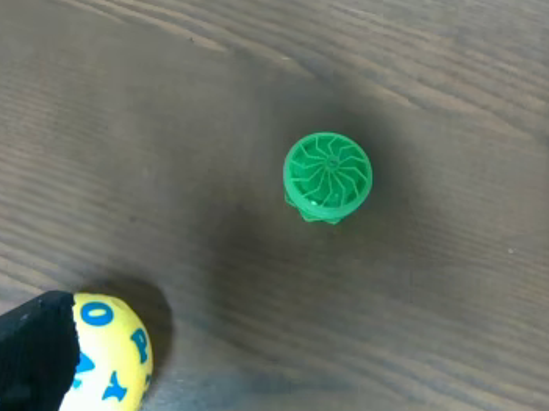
Distance of the yellow ball from the gripper fingertips? Round it. roughly 15 centimeters
Gripper pointing at the green round toy with under 5 centimeters of offset from its axis? nope
What distance along the pointing axis separates the jaws from the green round toy? Round it. roughly 19 centimeters
